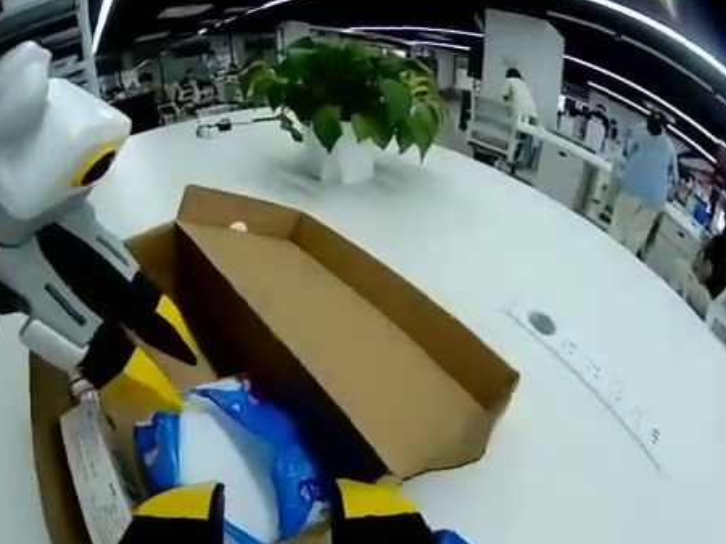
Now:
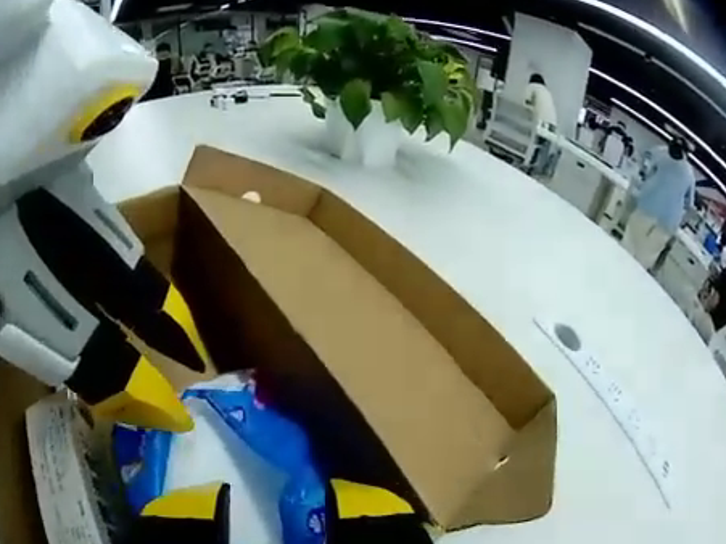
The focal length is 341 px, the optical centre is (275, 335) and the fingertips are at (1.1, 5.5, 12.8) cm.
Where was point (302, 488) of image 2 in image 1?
[291, 462]
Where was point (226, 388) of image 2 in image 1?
[225, 388]
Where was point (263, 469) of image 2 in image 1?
[257, 448]
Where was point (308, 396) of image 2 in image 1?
[291, 388]
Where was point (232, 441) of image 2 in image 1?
[232, 427]
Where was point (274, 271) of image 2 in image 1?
[259, 289]
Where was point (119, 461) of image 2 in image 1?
[141, 450]
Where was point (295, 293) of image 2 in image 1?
[279, 308]
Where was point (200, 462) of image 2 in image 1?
[205, 445]
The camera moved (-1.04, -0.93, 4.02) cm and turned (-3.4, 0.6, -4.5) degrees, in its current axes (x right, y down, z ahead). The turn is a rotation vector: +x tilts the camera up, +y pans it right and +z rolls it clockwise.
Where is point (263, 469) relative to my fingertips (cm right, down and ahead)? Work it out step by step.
In image 1: (257, 448)
Lens distortion: small
Corrected for the turn = (257, 448) rotated by (3.4, -0.6, 4.5) degrees = (246, 424)
Disparity in y = 424 - 469 = -45 px
Pixels from centre = 424 - 335 = 89 px
Depth = (focal length * move down - pixels from centre * move ahead) / disparity = (341 * (-0.93) - 89 * 4.02) / (-45) = (-317.13 - 357.78) / (-45) = -674.91 / (-45) = 15.0 cm
Right of the camera: about -0.6 cm
Down from the camera: about 6.2 cm
Offset = (right, down, depth) - fingertips = (-0.6, 6.2, 15.0) - (1.1, 5.5, 12.8) = (-1.7, 0.7, 2.2) cm
Between the fingers? no
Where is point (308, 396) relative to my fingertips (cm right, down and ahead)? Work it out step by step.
In image 1: (291, 388)
Lens distortion: small
Corrected for the turn = (291, 388) rotated by (3.4, -0.6, 4.5) degrees = (284, 368)
Disparity in y = 368 - 396 = -28 px
Pixels from centre = 368 - 335 = 33 px
Depth = (focal length * move down - pixels from centre * move ahead) / disparity = (341 * (-0.93) - 33 * 4.02) / (-28) = (-317.13 - 132.66) / (-28) = -449.79 / (-28) = 16.1 cm
Right of the camera = (x - centre x) * depth / focal length = (308 - 275) * 16.1 / 341 = 1.6 cm
Down from the camera = (y - centre y) * depth / focal length = (396 - 335) * 16.1 / 341 = 2.9 cm
Offset = (right, down, depth) - fingertips = (1.6, 2.9, 16.1) - (1.1, 5.5, 12.8) = (0.5, -2.6, 3.3) cm
Between the fingers? no
